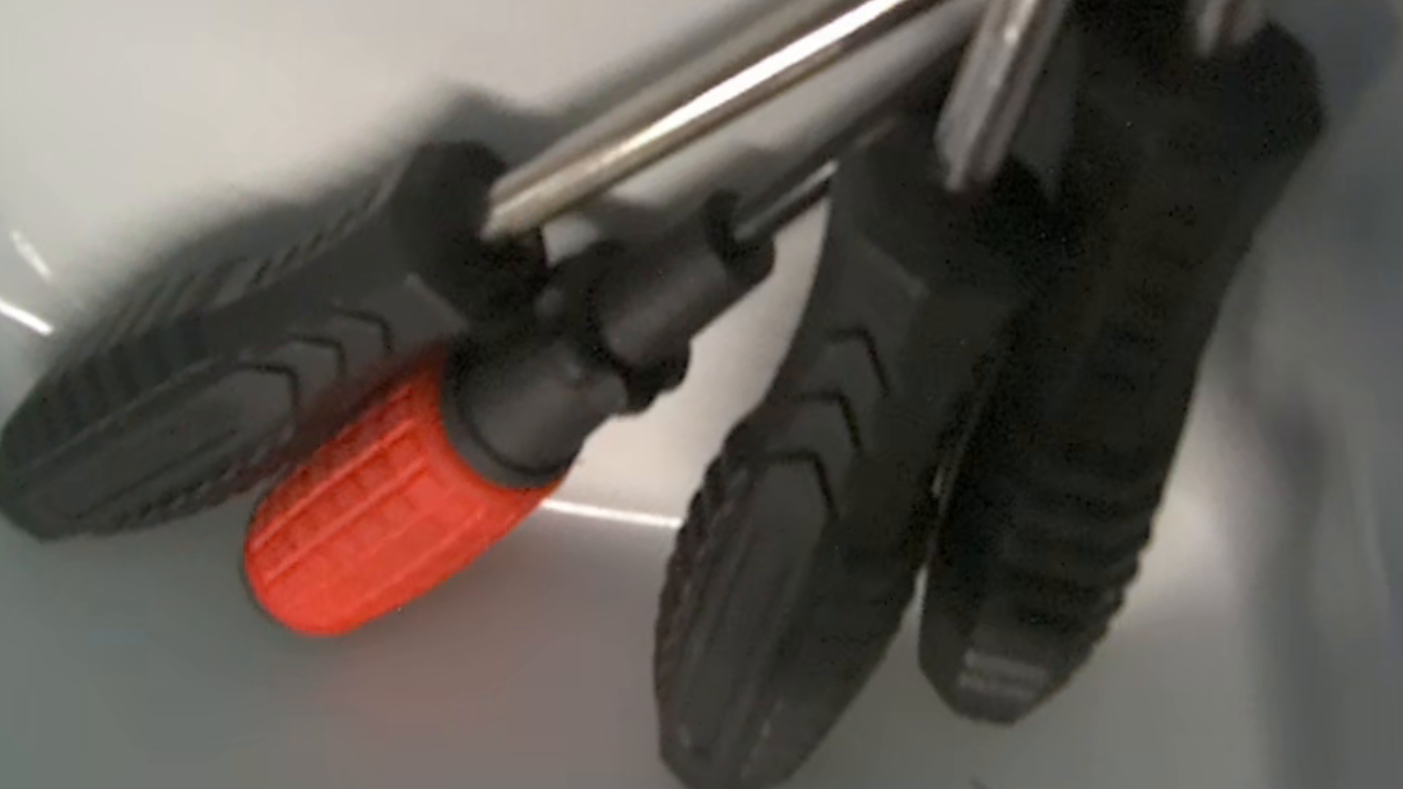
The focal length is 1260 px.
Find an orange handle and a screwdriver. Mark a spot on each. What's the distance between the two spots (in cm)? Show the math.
Orange handle: at (388, 509), depth ≈ 12.7 cm
Screwdriver: at (227, 361), depth ≈ 12.0 cm
Offset in the image plane ≈ 2.0 cm
Depth offset = 12.7 - 12.0 = 0.7 cm
Total distance = sqrt(offset in the image plane^2 + depth offset^2) = sqrt(2.0^2 + 0.7^2) = 2.1 cm
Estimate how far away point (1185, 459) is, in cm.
13.2
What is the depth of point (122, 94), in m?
0.126
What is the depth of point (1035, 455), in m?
0.102
